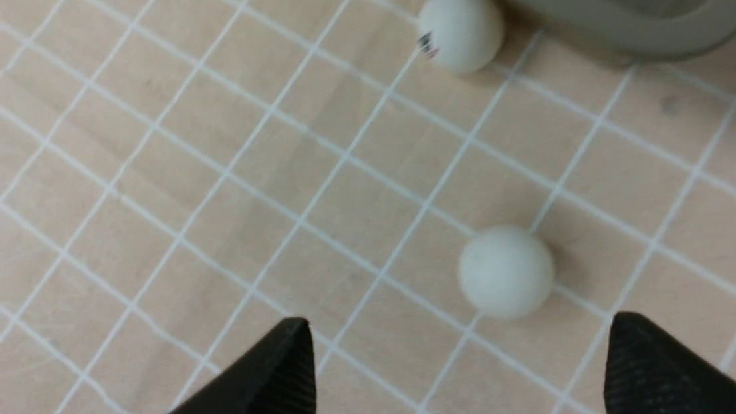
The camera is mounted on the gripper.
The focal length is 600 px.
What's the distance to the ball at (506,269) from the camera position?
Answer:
Around 9.4 in.
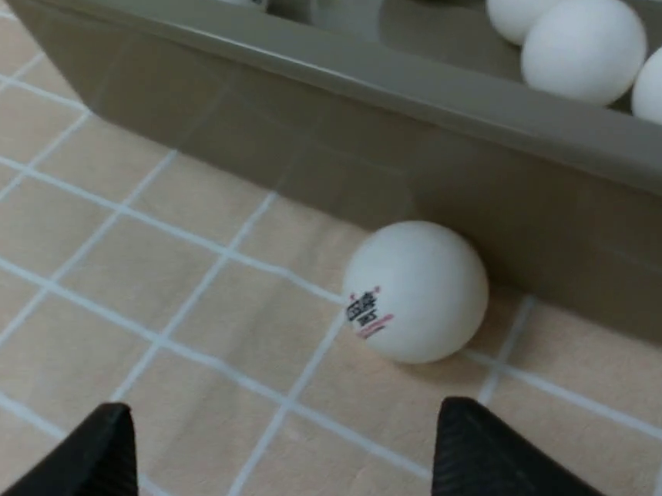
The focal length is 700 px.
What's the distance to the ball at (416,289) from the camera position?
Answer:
Around 7.2 in.
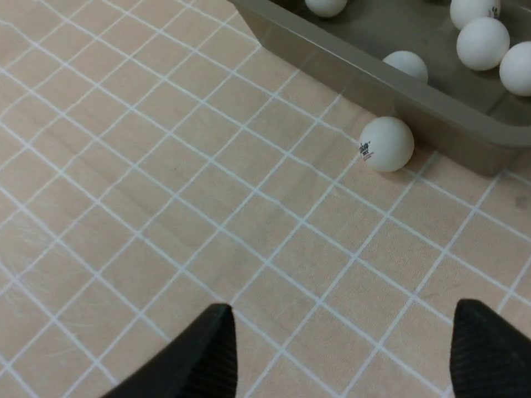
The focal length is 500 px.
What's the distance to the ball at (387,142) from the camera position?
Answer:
Around 13.9 in.
